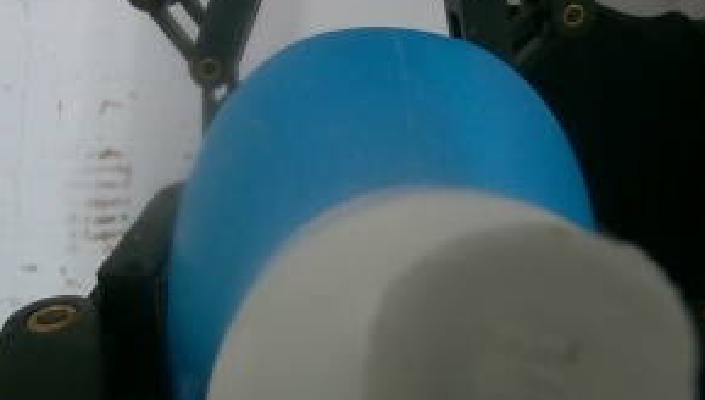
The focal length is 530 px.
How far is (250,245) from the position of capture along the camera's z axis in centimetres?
7.4

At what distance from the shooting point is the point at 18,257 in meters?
0.342

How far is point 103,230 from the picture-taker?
349 millimetres

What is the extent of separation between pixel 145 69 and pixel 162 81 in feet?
0.048

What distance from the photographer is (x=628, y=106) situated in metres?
0.475

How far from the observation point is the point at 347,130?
7.7 centimetres

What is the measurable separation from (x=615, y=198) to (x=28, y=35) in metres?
0.487

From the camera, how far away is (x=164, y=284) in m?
0.084

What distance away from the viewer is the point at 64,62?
345 mm

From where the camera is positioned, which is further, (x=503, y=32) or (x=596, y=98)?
(x=596, y=98)

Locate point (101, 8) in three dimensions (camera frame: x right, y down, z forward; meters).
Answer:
(-0.175, -0.133, 0.347)

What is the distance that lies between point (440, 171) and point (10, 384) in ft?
0.202

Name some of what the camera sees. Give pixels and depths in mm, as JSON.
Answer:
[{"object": "blue shoulder", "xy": [369, 130], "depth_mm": 77}, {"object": "white cap", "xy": [467, 335], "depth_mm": 57}]

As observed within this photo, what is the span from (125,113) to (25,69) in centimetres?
7.6

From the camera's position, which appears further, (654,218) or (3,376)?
(654,218)

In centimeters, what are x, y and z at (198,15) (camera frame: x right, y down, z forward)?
(-3.7, -4.5, 12.4)

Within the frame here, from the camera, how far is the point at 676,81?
47.2 cm

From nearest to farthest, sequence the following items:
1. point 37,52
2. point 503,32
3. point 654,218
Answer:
point 503,32 → point 37,52 → point 654,218
